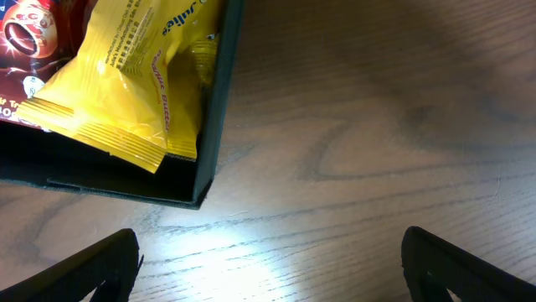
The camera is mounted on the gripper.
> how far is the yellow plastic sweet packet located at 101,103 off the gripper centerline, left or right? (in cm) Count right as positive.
-7.5
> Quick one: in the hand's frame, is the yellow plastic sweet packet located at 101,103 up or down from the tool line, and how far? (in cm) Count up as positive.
+3.9
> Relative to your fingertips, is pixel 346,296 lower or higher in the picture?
lower
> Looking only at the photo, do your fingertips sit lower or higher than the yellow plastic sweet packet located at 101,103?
lower
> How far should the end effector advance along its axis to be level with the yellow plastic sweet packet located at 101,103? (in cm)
4.8
